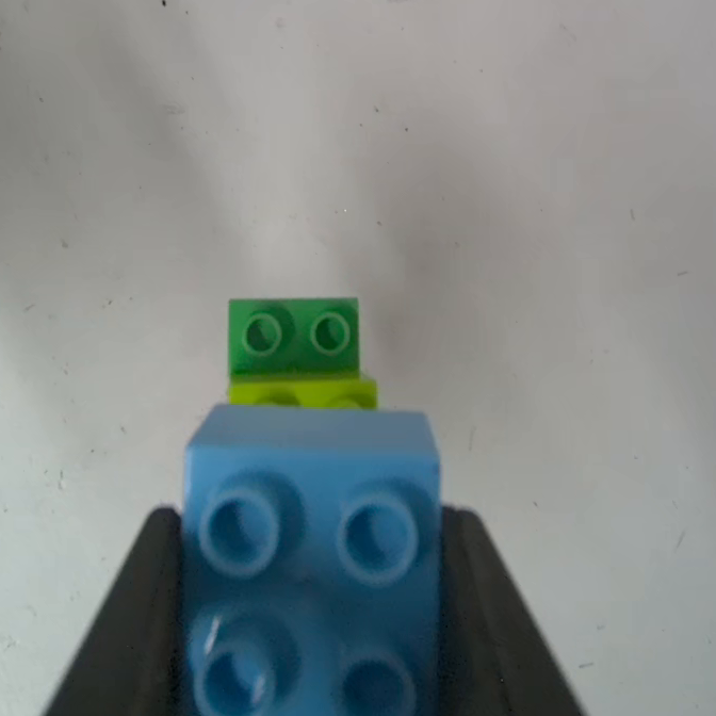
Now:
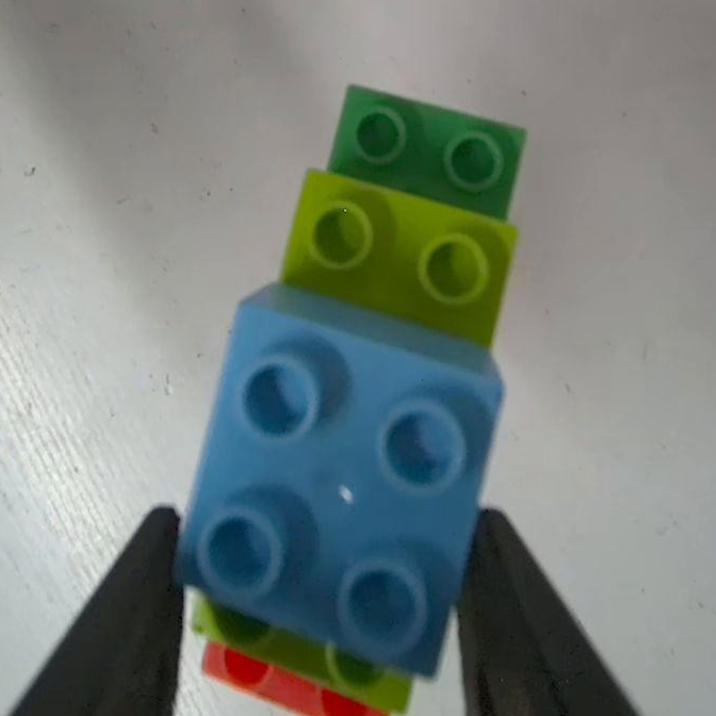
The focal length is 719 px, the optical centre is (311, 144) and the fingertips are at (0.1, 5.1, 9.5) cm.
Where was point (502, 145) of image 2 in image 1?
[347, 317]
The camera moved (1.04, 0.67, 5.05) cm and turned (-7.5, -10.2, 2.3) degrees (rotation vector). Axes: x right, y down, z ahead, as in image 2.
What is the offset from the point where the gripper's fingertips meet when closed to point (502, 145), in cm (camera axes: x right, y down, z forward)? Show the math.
In image 1: (347, 317)
Lens distortion: small, but non-square pixels can throw off triangulation
Depth by eye ~ 10.9 cm
Right of the camera = (x - centre x) * depth / focal length = (502 - 311) * 10.9 / 719 = 2.9 cm
Down from the camera = (y - centre y) * depth / focal length = (145 - 144) * 10.9 / 719 = 0.0 cm
From the fingertips = (right, down, depth) - fingertips = (2.9, 0.0, 10.9) - (0.1, 5.1, 9.5) = (2.8, -5.1, 1.4) cm
Between the fingers? no
